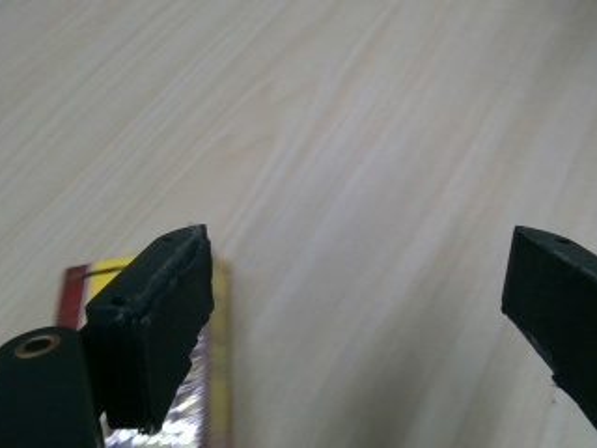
Q: Report the point-to-point distance between the packet at (208, 372) and point (452, 206).
A: ~11.9 cm
Q: Length of the straight line joining point (375, 267) and point (183, 172)?
A: ~10.9 cm
Q: How far off is the packet at (208, 372) from whoever took this picture?
A: ~15.4 cm
Q: Point (183, 172): less than 10 cm from camera? Answer yes or no.
A: no
